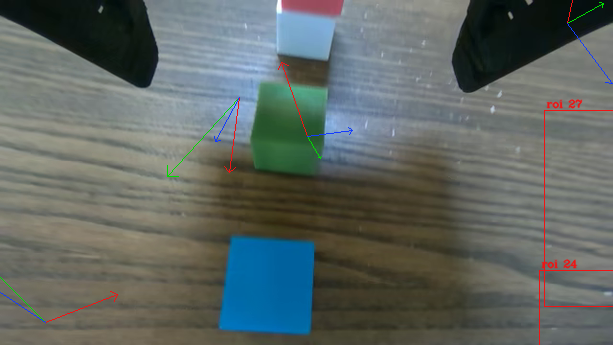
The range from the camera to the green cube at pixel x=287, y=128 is 4.4 inches.
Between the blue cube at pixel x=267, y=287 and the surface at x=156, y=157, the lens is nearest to the blue cube at pixel x=267, y=287.
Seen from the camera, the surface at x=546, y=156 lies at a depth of 5.7 inches.
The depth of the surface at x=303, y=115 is 4.4 inches.
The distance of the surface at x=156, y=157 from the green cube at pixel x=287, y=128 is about 2.4 inches.
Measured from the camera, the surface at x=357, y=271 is 4.7 inches away.
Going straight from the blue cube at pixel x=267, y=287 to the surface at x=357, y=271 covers 1.7 inches.
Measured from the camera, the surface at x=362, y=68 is 6.1 inches away.
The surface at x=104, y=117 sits 5.3 inches from the camera.
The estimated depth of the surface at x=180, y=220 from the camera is 4.8 inches.
